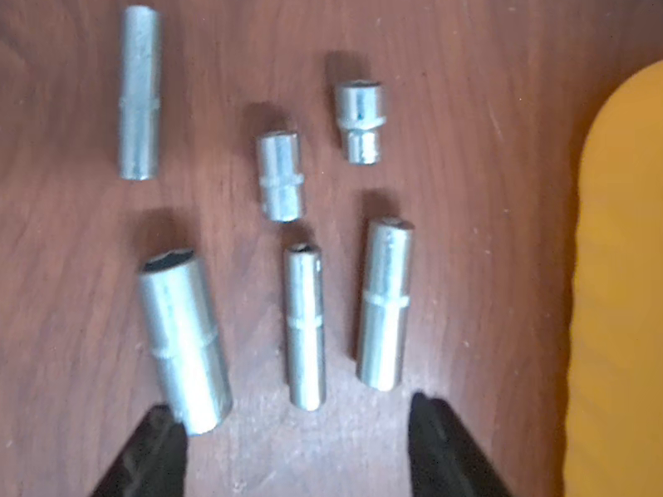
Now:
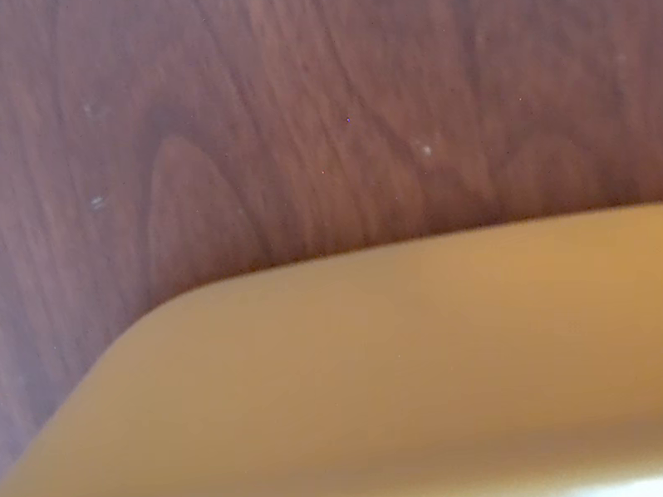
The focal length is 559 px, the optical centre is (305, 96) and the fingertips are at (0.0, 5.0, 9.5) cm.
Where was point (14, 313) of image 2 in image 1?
[549, 65]
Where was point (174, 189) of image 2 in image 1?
[644, 18]
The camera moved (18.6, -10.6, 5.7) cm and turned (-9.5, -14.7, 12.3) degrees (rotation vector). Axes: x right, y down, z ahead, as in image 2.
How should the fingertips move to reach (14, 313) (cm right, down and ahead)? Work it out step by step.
Match in image 1: (549, 65)
Lens distortion: small
Corrected for the turn = (549, 65) rotated by (9.5, 14.7, -12.3) degrees = (731, -123)
Disparity in x = 731 - 14 = 717 px
Pixels from centre = 731 - 305 = 426 px
Depth = (focal length × move right - pixels from centre × move ahead) / disparity = (559 × 18.6 - 426 × 5.7) / 717 = (10397.4 - 2428.2) / 717 = 7969.2 / 717 = 11.1 cm
Right of the camera ≈ -5.8 cm
Down from the camera ≈ 4.0 cm
From the fingertips = (right, down, depth) - fingertips = (-5.8, 4.0, 11.1) - (0.0, 5.0, 9.5) = (-5.8, -1.0, 1.6) cm
If I closed now, would that point be between the fingertips? no
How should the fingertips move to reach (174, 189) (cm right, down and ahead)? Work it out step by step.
Match in image 1: (644, 18)
Lens distortion: small
Corrected for the turn = (644, 18) rotated by (9.5, 14.7, -12.3) degrees = (865, -221)
Disparity in x = 865 - 174 = 691 px
Pixels from centre = 865 - 305 = 560 px
Depth = (focal length × move right - pixels from centre × move ahead) / disparity = (559 × 18.6 - 560 × 5.7) / 691 = (10397.4 - 3192) / 691 = 7205.4 / 691 = 10.4 cm
Right of the camera = (x - centre x) × depth / focal length = (174 - 305) × 10.4 / 559 = -2.4 cm
Down from the camera = (y - centre y) × depth / focal length = (189 - 96) × 10.4 / 559 = 1.7 cm
From the fingertips = (right, down, depth) - fingertips = (-2.4, 1.7, 10.4) - (0.0, 5.0, 9.5) = (-2.4, -3.3, 0.9) cm
If I closed now, would that point be between the fingertips? no
